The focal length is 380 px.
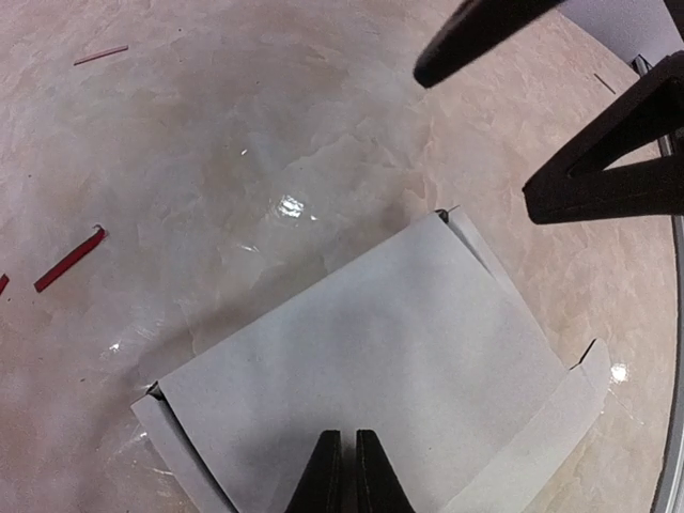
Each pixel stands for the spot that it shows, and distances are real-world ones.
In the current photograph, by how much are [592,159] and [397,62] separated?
0.537ft

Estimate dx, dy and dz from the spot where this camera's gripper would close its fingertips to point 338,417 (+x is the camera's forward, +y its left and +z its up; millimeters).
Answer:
(10, 3, 4)

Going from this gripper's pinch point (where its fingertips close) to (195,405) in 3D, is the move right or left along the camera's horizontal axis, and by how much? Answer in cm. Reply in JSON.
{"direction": "left", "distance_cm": 4.7}

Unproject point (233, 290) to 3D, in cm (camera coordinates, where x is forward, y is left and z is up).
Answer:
(14.1, 4.2, -1.3)

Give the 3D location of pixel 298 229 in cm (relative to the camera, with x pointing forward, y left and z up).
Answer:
(15.7, 1.9, 1.2)

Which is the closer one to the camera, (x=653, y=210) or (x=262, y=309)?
(x=653, y=210)

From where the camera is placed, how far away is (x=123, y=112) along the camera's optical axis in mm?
159

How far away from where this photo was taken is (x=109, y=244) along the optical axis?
13.5 centimetres

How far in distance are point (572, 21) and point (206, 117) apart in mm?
448

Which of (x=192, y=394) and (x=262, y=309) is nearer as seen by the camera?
(x=192, y=394)

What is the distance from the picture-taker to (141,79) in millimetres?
168

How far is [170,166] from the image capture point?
154 mm

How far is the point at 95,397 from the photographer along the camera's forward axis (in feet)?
0.372

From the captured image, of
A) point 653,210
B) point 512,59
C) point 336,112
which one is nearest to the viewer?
point 653,210

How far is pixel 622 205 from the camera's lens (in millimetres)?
72

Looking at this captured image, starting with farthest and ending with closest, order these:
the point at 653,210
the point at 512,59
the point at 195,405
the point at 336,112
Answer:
the point at 512,59 → the point at 336,112 → the point at 195,405 → the point at 653,210

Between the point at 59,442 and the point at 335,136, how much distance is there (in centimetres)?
18.3

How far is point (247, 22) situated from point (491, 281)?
20.5cm

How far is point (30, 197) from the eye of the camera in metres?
0.132

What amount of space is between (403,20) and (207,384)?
0.262 meters

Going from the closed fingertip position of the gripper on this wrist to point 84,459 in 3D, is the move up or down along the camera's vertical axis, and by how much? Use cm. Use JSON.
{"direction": "down", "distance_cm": 2.4}

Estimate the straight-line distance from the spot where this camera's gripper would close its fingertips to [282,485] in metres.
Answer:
0.025

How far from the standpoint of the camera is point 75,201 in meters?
0.137

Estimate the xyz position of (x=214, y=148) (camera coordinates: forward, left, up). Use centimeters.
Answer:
(16.2, 5.9, 5.0)

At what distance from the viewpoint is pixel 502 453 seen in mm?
102

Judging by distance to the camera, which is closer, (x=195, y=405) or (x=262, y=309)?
(x=195, y=405)
